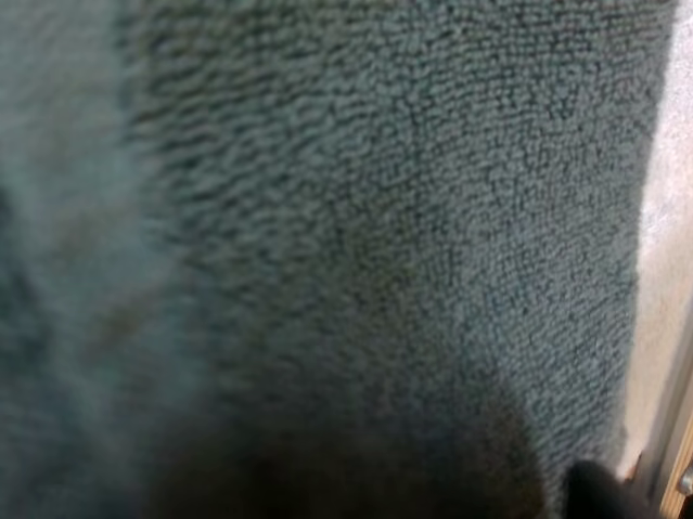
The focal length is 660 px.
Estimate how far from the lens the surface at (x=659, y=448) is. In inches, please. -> 15.6 in
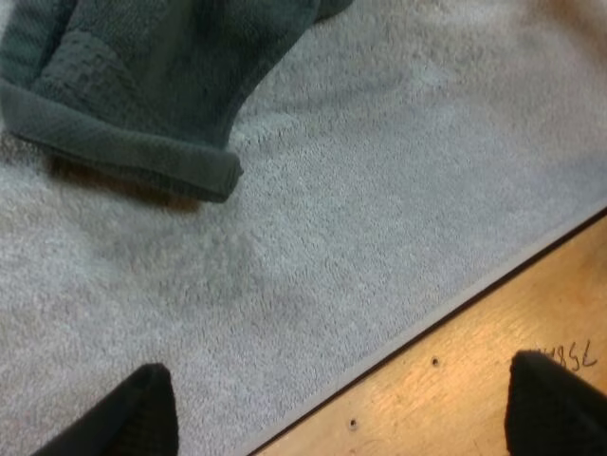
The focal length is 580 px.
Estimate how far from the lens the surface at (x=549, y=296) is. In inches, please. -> 16.2 in
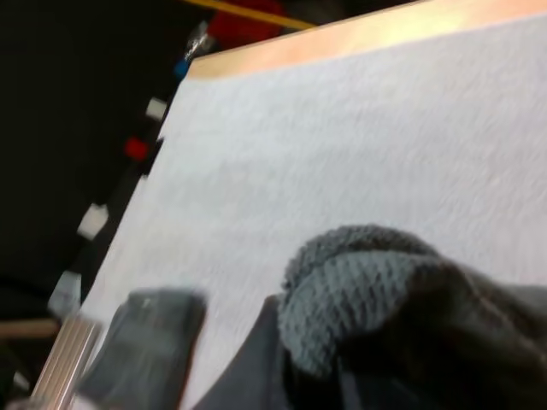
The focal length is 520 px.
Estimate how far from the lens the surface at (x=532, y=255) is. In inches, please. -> 15.6 in
